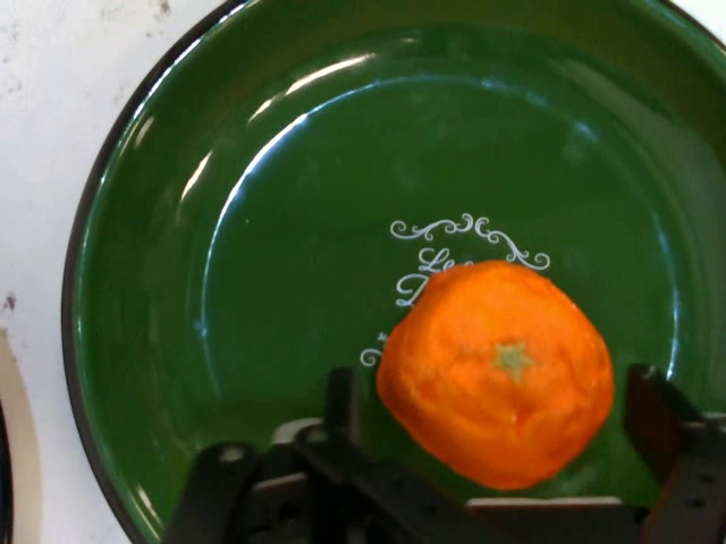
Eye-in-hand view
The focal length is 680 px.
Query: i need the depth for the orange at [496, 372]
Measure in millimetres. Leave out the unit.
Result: 180
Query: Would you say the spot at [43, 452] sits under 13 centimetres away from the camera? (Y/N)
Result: N
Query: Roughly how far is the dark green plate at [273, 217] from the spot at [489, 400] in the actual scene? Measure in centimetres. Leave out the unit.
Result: 9.8
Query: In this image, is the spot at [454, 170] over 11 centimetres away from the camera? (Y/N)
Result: Y
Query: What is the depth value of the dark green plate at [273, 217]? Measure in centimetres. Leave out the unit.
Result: 23.3
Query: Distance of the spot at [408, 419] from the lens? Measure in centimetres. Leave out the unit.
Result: 19.3
